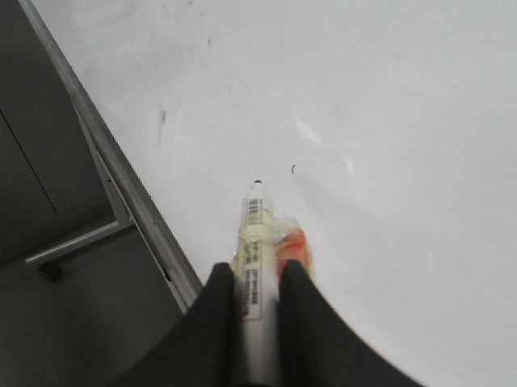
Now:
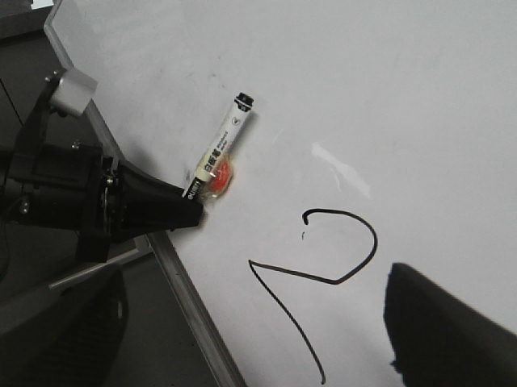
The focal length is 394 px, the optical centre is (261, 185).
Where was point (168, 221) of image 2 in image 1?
moved
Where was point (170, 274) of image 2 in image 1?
[146, 222]
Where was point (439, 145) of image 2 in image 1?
[448, 53]
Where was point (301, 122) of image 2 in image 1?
[290, 44]
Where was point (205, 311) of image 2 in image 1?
[185, 259]
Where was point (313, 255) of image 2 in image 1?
[303, 189]
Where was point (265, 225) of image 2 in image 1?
[250, 161]
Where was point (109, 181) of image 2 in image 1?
moved
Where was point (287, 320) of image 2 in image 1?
hidden
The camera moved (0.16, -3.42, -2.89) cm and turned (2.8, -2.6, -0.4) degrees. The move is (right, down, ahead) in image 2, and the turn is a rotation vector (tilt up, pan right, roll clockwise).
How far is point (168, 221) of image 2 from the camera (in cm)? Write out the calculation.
In image 1: it moved, so can't triangulate
Estimated depth ~ 32.5 cm
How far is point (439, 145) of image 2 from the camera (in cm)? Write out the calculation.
In image 1: (448, 53)
Lens distortion: small
With the camera's turn undone = (448, 53) rotated by (-2.8, 2.6, 0.4) degrees = (468, 73)
Disparity in y = 73 - 145 = -72 px
Pixels from centre = 73 - 185 = -112 px
Depth = (focal length * move down - pixels from centre * move ahead) / disparity = (394 * (-3.42) - (-112) * (-2.89)) / (-72) = (-1347.48 - 323.68) / (-72) = -1671.16 / (-72) = 23.2 cm
